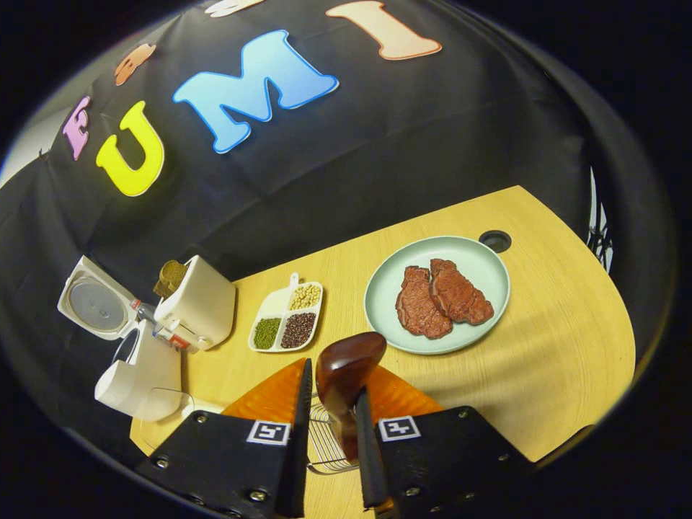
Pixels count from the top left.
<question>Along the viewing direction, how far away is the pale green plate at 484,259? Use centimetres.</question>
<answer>29.5 cm</answer>
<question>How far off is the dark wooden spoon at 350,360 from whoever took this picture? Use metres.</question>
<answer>0.088 m</answer>
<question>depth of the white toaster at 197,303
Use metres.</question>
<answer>0.408 m</answer>
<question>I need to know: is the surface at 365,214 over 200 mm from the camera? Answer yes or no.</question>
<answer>Yes</answer>
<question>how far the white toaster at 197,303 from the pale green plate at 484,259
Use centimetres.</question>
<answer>54.0 cm</answer>
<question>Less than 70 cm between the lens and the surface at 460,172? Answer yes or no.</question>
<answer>Yes</answer>
